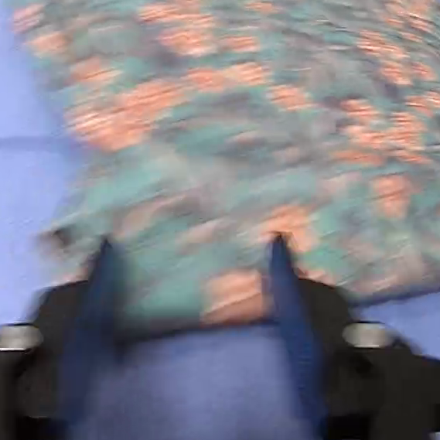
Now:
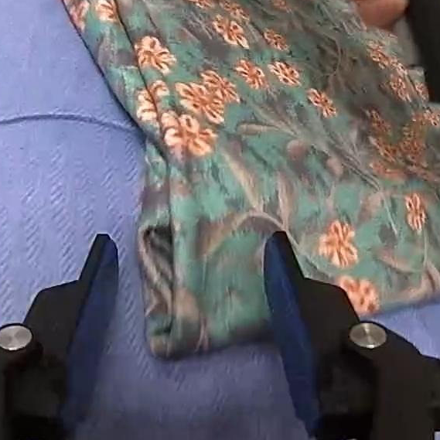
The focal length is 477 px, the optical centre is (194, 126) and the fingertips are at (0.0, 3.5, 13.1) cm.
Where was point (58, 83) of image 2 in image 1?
[6, 112]
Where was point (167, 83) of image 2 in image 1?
[103, 97]
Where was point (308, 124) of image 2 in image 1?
[264, 120]
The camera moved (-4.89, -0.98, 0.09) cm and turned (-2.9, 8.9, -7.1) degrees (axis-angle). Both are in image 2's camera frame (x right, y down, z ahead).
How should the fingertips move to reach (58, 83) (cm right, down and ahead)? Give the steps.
Match in image 1: (6, 112)
Lens distortion: large, but it has little effect on this depth
Corrected for the turn = (6, 112) rotated by (2.9, -8.9, 7.1) degrees = (-82, 56)
Parallax in x = -82 - 58 = -140 px
Pixels from centre = -82 - 194 = -276 px
Depth = (focal length * move right - pixels from centre * move ahead) / parallax = (477 * (-4.89) - (-276) * 0.09) / (-140) = (-2332.53 - (-24.84)) / (-140) = -2307.69 / (-140) = 16.5 cm
Right of the camera = (x - centre x) * depth / focal length = (58 - 194) * 16.5 / 477 = -4.7 cm
Down from the camera = (y - centre y) * depth / focal length = (83 - 126) * 16.5 / 477 = -1.5 cm
From the fingertips = (right, down, depth) - fingertips = (-4.7, -1.5, 16.5) - (0.0, 3.5, 13.1) = (-4.7, -5.0, 3.4) cm
Between the fingers? no
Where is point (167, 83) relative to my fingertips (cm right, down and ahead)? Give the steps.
Match in image 1: (103, 97)
Lens distortion: small
Corrected for the turn = (103, 97) rotated by (2.9, -8.9, 7.1) degrees = (29, 55)
Parallax in x = 29 - 167 = -138 px
Pixels from centre = 29 - 194 = -165 px
Depth = (focal length * move right - pixels from centre * move ahead) / parallax = (477 * (-4.89) - (-165) * 0.09) / (-138) = (-2332.53 - (-14.85)) / (-138) = -2317.68 / (-138) = 16.8 cm
Right of the camera = (x - centre x) * depth / focal length = (167 - 194) * 16.8 / 477 = -1.0 cm
Down from the camera = (y - centre y) * depth / focal length = (83 - 126) * 16.8 / 477 = -1.5 cm
From the fingertips = (right, down, depth) - fingertips = (-1.0, -1.5, 16.8) - (0.0, 3.5, 13.1) = (-1.0, -5.0, 3.7) cm
Between the fingers? no
